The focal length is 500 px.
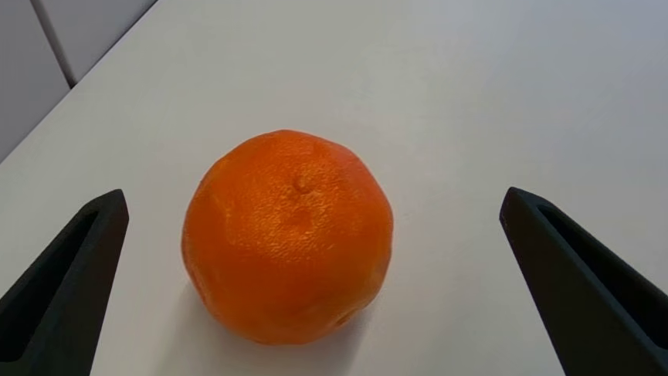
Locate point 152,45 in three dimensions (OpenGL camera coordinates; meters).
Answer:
(-0.107, 0.084, -0.289)

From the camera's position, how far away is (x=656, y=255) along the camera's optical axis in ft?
0.793

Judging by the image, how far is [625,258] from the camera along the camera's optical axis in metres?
0.240

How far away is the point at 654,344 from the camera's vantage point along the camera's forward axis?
7.8 centimetres

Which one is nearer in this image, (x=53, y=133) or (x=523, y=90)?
(x=53, y=133)

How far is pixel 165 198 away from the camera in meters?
0.233

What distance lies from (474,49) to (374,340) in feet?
0.625

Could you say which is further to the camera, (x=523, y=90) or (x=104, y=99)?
(x=523, y=90)

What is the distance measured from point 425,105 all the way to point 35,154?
0.676ft

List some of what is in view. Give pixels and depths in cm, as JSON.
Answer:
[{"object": "white table", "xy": [475, 80], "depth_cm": 29.5}, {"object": "orange", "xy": [286, 237], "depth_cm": 14.8}]

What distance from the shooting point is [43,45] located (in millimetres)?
238

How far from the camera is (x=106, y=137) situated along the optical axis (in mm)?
249

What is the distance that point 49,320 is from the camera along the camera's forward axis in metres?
0.073

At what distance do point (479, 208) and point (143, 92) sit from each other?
0.186 metres

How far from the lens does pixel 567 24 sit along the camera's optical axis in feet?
1.081

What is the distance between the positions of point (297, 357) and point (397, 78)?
168 mm

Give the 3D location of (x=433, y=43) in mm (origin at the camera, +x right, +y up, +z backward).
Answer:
(58, 85, -310)

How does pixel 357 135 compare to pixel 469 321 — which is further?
pixel 357 135
